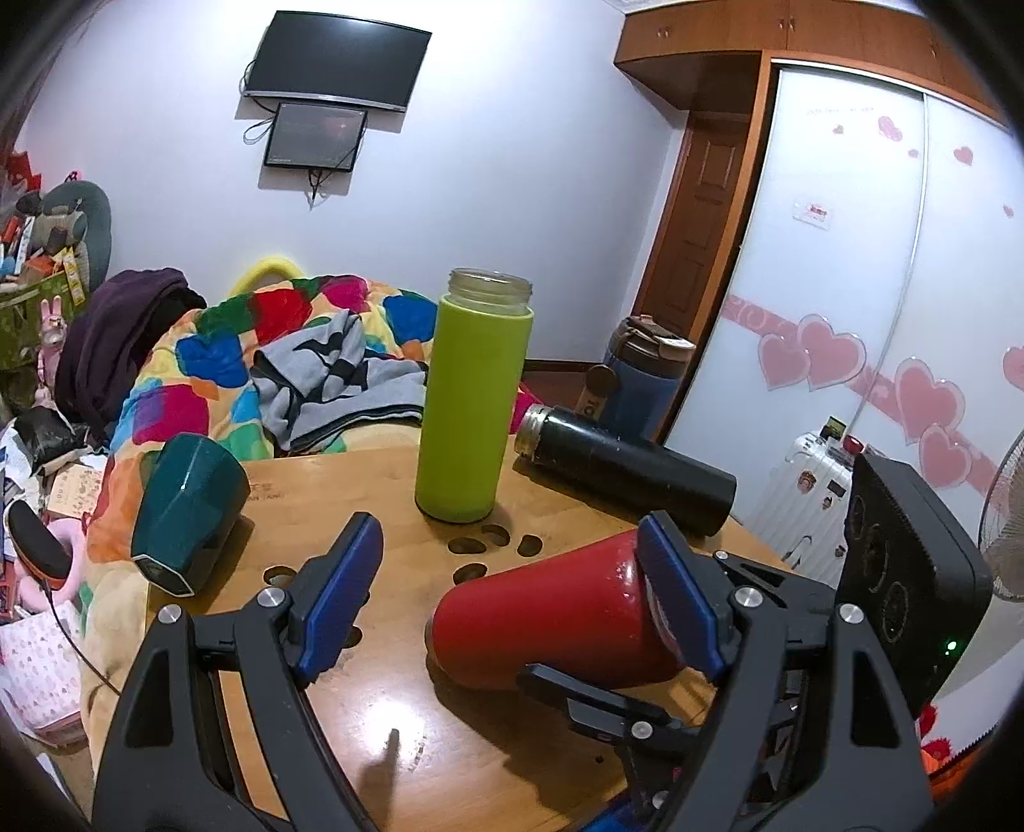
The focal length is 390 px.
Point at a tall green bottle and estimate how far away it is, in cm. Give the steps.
Pixel: (473, 402)
Opposite edges: (426, 390), (514, 404)
Apparent span = √((514 - 426)² + (404 - 390)²) = 89 px
Physical span ≈ 5.9 cm
Depth = focal length × physical span / apparent span = 390 × 5.9 / 89 = 25.9 cm
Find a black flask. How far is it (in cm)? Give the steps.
Pixel: (624, 470)
Opposite edges: (612, 501), (636, 440)
Apparent span = √((636 - 612)² + (501 - 440)²) = 66 px
Physical span ≈ 6.0 cm
Depth = focal length × physical span / apparent span = 390 × 6.0 / 66 = 35.5 cm
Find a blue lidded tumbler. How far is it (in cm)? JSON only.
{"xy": [643, 378], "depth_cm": 35.2}
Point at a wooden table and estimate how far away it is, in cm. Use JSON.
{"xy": [397, 697], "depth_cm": 16.1}
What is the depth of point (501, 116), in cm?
154.5
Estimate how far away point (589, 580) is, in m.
0.121
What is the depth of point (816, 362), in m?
1.072
